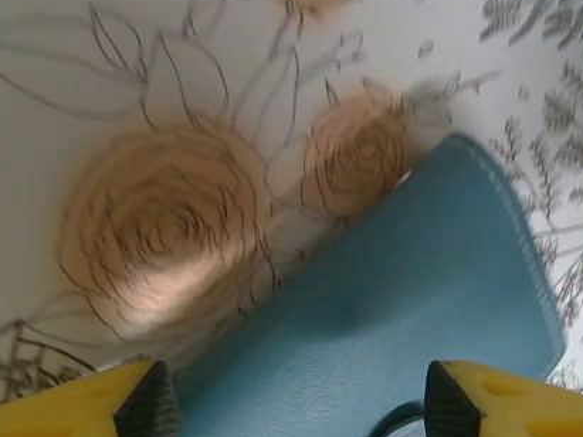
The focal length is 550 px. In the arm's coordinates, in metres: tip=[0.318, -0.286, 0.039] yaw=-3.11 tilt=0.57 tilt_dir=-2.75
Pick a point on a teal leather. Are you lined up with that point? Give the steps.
Teal leather: pixel (397, 310)
Going straight down, the gripper lands at: (281, 369)
Offset right in the picture ~ 0.025 m
Offset up in the picture ~ 0.006 m
Picture right, in the arm's axes = (cos(yaw), sin(yaw)) = (cos(-3.11), sin(-3.11)) = (-1.000, -0.032)
Picture up, in the arm's axes = (-sin(yaw), cos(yaw)) = (0.032, -1.000)
Move = offset right * picture right + offset up * picture up = 0.025 * (-1.000, -0.032) + 0.006 * (0.032, -1.000) = (-0.025, -0.007) m
Goal = tip + move = (0.318, -0.286) + (-0.025, -0.007) = (0.293, -0.293) m
Length of the move = sqrt((-0.025)**2 + (-0.007)**2) = 0.026 m
Lined up (within 0.02 m)? 0.026 >= 0.02, so no
